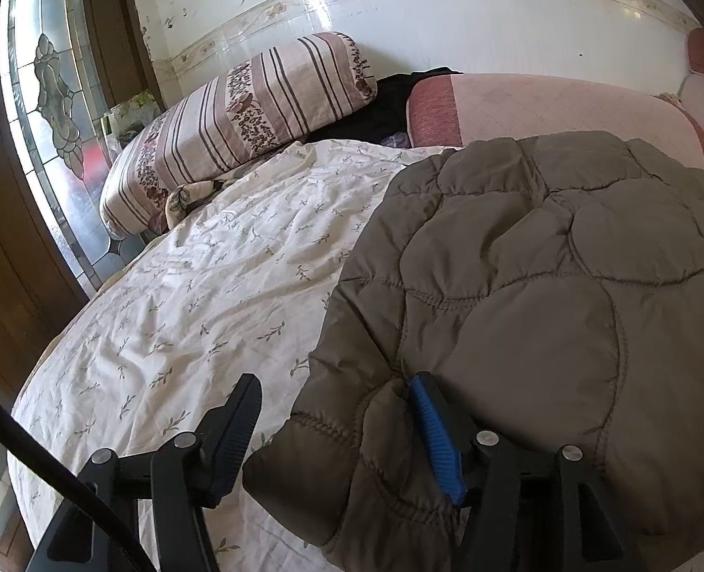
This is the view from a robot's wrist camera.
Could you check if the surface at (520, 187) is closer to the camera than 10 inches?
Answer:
yes
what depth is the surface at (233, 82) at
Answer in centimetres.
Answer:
56.7 centimetres
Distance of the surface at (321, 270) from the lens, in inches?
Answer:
11.7 inches
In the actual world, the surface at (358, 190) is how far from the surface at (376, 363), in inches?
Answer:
15.6 inches
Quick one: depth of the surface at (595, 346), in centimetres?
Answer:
8.2 centimetres
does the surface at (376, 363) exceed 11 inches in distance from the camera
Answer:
no
